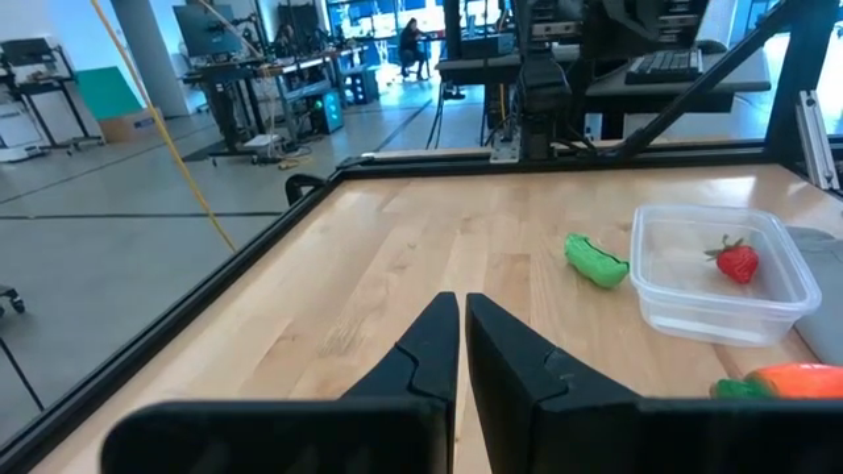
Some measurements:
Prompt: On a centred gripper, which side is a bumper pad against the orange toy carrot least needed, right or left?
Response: Left.

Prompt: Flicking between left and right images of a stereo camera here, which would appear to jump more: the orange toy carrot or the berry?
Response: The orange toy carrot.

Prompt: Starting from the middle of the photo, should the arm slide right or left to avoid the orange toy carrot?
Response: Left.

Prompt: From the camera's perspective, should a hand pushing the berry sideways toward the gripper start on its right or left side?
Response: Right.

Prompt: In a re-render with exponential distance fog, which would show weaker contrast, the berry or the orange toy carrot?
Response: The berry.

